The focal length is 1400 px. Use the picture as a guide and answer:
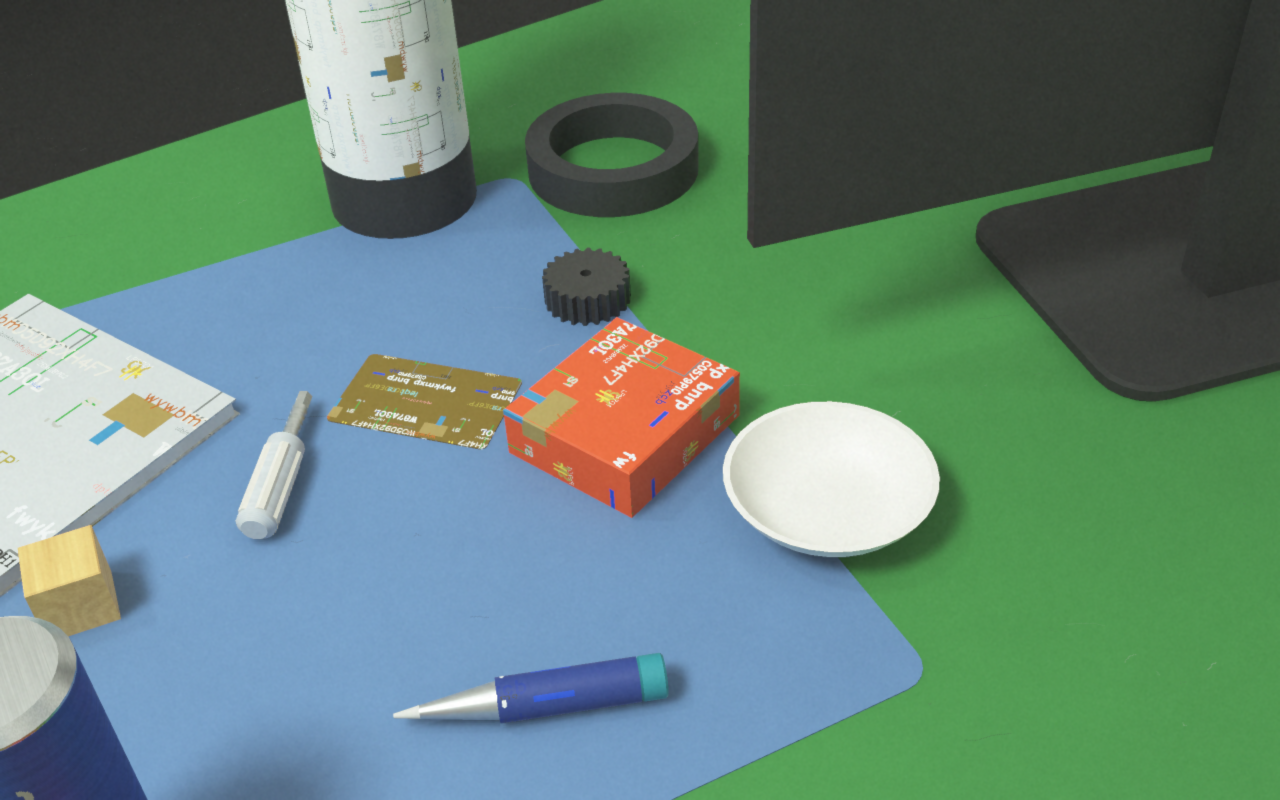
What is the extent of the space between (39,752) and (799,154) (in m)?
0.39

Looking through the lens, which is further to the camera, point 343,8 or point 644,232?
point 644,232

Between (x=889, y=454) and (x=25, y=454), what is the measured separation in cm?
41.1

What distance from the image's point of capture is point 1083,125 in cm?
66.6

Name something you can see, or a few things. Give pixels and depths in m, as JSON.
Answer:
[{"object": "block", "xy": [69, 581], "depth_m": 0.584}]

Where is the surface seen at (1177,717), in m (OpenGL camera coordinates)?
(0.210, -0.124, -0.549)

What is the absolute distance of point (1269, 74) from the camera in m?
0.65

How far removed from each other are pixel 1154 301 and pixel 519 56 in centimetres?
47.3

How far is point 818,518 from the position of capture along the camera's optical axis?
2.069 ft

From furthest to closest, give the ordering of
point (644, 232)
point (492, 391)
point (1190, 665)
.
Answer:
point (644, 232) > point (492, 391) > point (1190, 665)

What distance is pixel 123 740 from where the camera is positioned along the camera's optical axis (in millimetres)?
560

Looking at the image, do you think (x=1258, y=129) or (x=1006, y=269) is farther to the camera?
(x=1006, y=269)

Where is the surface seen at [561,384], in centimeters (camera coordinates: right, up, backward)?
(-3.7, 0.7, -66.9)

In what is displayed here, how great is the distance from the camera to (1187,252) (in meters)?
0.74

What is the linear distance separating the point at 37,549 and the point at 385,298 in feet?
0.80

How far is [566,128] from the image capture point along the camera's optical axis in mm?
875

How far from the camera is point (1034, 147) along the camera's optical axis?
2.181ft

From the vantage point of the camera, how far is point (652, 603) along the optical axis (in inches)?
23.72
